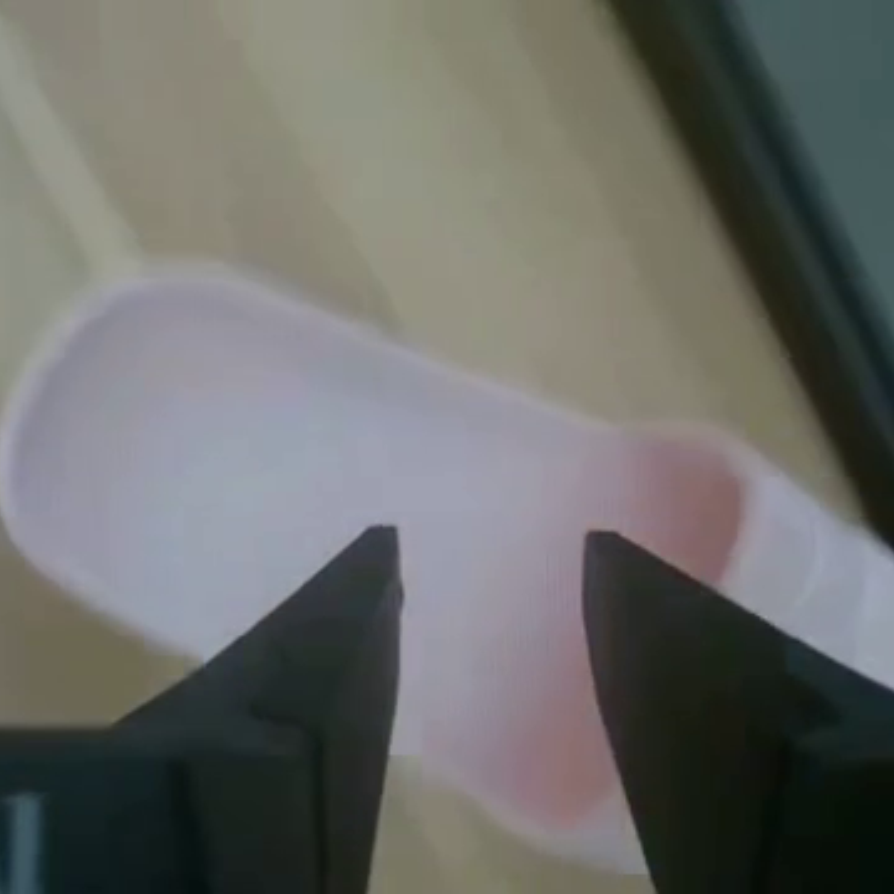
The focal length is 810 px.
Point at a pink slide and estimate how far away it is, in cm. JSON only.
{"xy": [227, 430], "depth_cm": 18.8}
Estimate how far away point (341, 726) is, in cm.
6.3
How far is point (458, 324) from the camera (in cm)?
20.6
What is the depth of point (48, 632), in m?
0.178
